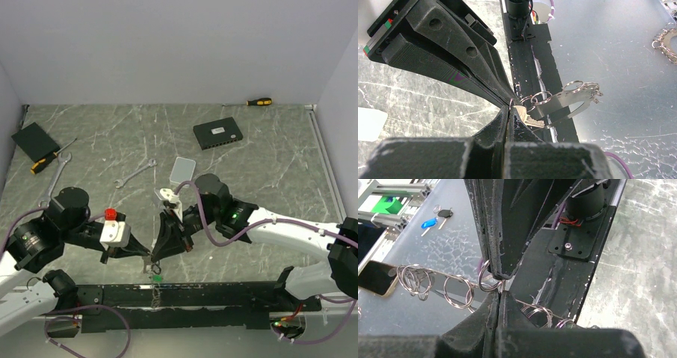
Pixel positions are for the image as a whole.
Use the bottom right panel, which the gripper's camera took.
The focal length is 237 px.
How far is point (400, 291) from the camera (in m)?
0.502
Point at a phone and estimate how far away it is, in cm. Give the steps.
Location: (376, 277)
Opposite edges: (371, 291), (383, 263)
Span in the image = sqrt((383 - 371)**2 + (291 - 263)**2) = 30 px
Physical span ~ 7.4 cm
Depth = focal length * physical span / span in the image = 237 * 7.4 / 30 = 58.5 cm
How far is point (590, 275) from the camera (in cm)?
35.4
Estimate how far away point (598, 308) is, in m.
0.325
